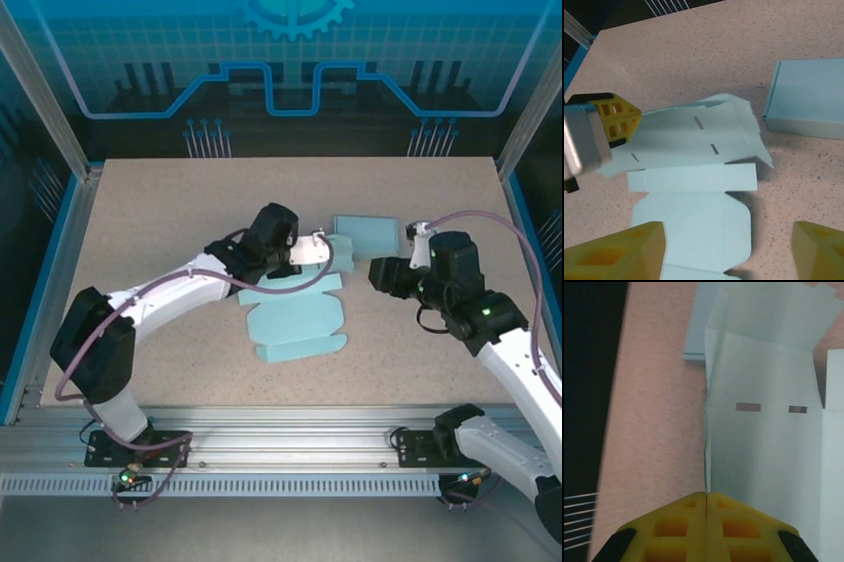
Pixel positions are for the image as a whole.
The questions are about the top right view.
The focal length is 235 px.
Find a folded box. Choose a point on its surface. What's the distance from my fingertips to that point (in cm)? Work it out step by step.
Where the fingertips would meet: pixel (728, 233), depth ≈ 9.3 cm
Folded box: pixel (831, 99), depth ≈ 30.1 cm
Ahead = object depth - fingertip depth = 30.1 - 9.3 = 20.8 cm
Right of the fingertips ≈ 13.7 cm
Down from the fingertips ≈ -9.5 cm
Straight-line distance = √(ahead² + right² + down²) = √(20.8² + 13.7² + (-9.5)²) = 26.7 cm
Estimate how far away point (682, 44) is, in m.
0.550
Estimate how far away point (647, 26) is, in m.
0.654
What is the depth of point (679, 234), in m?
0.351
